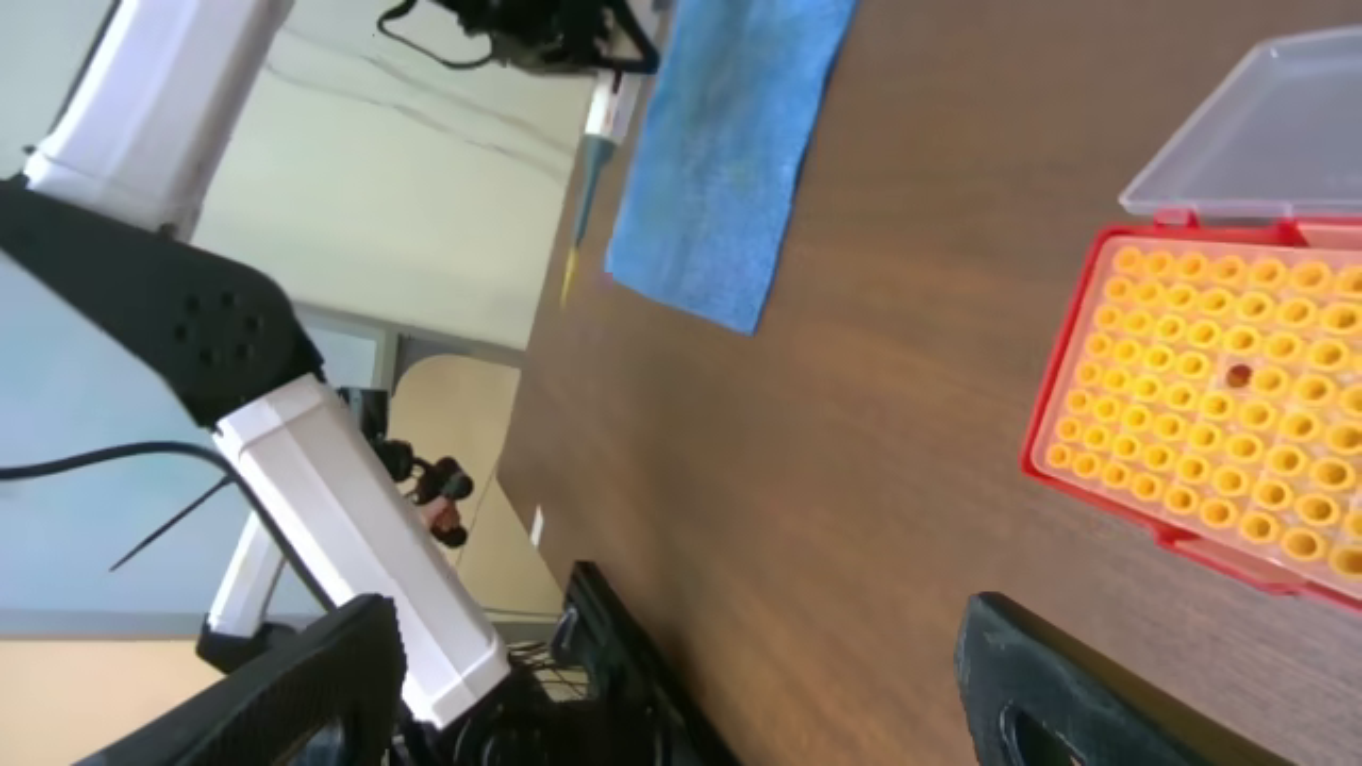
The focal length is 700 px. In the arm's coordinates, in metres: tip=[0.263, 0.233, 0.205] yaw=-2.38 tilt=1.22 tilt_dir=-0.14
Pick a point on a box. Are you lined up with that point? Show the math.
Box: at (1214, 405)
Going straight down, the gripper lands at: (1331, 631)
Error right in the image ≈ 0.007 m (measured in the arm's xy plane; from this camera angle, the point appears left of the landing spot)
Error up in the image ≈ 0.057 m
Image right, in the arm's axes = (cos(yaw), sin(yaw)) = (cos(-2.38), sin(-2.38)) = (-0.724, -0.690)
Image up, in the arm's axes = (-sin(yaw), cos(yaw)) = (0.690, -0.724)
Move = error right × image right + error up × image up = 0.007 × (-0.724, -0.690) + 0.057 × (0.690, -0.724) = (0.034, -0.046) m
Target = tip + move = (0.263, 0.233) + (0.034, -0.046) = (0.297, 0.187) m
Distance to move = √(0.034² + (-0.046)²) = 0.057 m
Lined up (within 0.02 m)? 0.057 ≥ 0.02, so no
